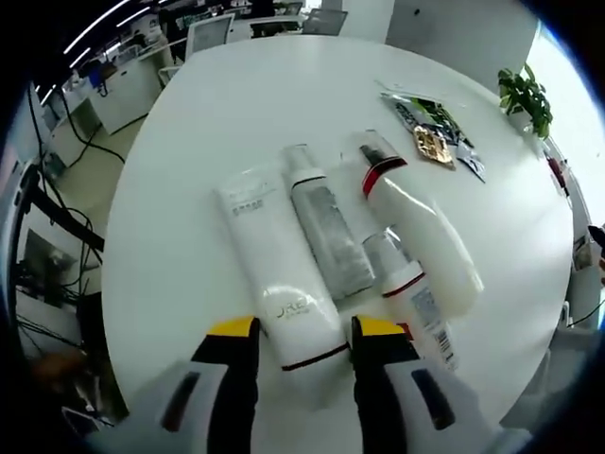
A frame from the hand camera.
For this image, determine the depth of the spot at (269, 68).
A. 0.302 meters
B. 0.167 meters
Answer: A
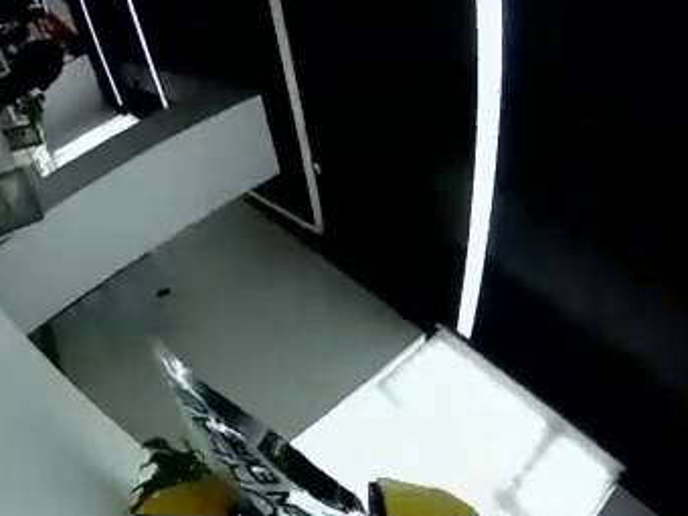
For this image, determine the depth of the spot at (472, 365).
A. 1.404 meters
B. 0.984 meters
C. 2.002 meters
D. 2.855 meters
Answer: D
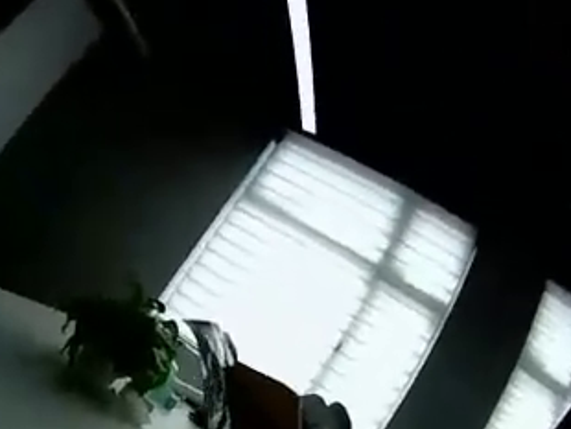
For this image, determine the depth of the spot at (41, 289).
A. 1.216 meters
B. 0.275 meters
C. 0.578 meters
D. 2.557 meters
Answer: D
